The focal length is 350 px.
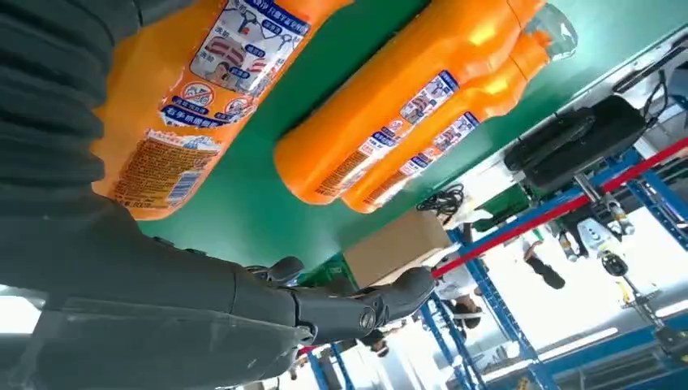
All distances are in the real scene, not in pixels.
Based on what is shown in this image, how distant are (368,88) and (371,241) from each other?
2.094 ft

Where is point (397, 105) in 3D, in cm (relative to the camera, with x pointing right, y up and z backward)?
(4.4, 7.7, -29.2)

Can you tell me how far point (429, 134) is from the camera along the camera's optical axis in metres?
0.38

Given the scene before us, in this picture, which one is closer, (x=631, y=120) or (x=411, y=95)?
(x=411, y=95)

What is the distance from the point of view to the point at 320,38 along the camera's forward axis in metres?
0.27

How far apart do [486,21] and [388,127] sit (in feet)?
0.35

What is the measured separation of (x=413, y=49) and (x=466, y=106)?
115 millimetres

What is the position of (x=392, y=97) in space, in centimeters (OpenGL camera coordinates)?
(3.9, 8.2, -28.9)

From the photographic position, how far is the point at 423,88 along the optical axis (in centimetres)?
28.6

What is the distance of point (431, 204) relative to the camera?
0.85 meters

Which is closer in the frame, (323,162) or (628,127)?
(323,162)

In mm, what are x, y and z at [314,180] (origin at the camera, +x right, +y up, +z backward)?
(-29, 16, -336)

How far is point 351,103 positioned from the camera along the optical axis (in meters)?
0.30

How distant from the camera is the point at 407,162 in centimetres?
40.2

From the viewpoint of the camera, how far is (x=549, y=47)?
34.0 centimetres

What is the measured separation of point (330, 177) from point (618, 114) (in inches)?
30.68

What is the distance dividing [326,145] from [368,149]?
3.8cm

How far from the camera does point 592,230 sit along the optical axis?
3.44 meters

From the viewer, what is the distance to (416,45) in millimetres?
272

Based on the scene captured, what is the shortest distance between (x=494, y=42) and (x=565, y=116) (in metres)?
0.58
